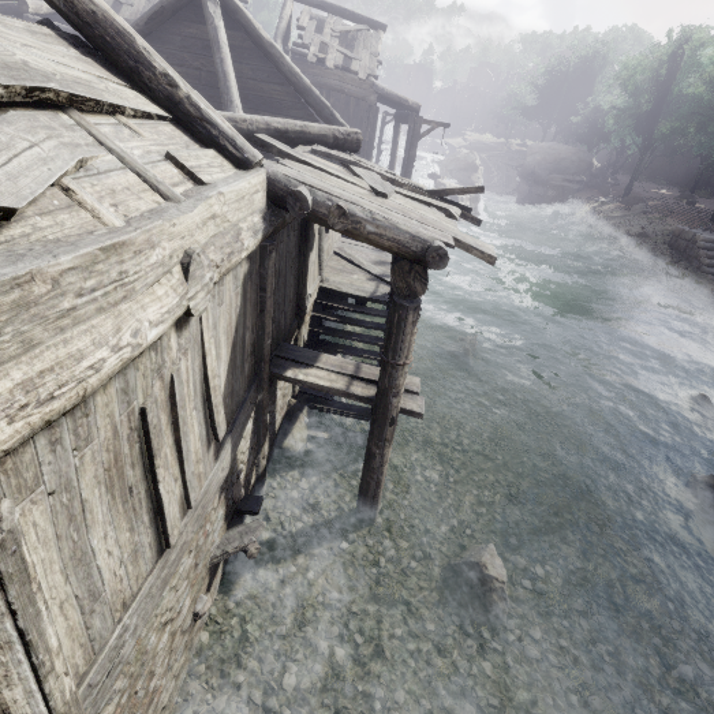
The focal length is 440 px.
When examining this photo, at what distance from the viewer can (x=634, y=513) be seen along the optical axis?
9762 mm

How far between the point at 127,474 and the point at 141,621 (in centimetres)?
150

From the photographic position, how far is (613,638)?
718cm

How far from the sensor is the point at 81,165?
311 cm

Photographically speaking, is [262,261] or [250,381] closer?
[262,261]

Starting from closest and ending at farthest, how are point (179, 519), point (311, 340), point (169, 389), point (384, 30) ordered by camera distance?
point (169, 389) → point (179, 519) → point (311, 340) → point (384, 30)

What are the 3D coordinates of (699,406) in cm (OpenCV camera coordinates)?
(1034, 154, 1361)

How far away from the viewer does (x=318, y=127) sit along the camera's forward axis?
8.89 meters

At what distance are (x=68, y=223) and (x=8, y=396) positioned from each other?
1254 mm

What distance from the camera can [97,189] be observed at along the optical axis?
3.12 meters

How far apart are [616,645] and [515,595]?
1.66 m

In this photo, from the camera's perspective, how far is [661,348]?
1757 centimetres

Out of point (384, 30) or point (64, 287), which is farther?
point (384, 30)

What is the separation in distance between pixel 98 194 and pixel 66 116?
3.03ft

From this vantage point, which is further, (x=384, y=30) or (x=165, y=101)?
(x=384, y=30)

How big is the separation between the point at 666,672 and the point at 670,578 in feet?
6.83

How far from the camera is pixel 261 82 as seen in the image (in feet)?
42.6

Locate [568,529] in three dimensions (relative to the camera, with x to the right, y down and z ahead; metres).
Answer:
(4.39, 3.61, 9.09)

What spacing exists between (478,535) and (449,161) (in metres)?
46.4

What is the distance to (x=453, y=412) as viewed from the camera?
11879 millimetres

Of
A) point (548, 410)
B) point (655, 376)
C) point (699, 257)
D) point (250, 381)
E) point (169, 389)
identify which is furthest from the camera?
point (699, 257)

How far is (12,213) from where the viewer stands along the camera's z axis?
222 centimetres

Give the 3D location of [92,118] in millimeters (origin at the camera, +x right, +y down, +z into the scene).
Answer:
(-2240, -2000, 3723)
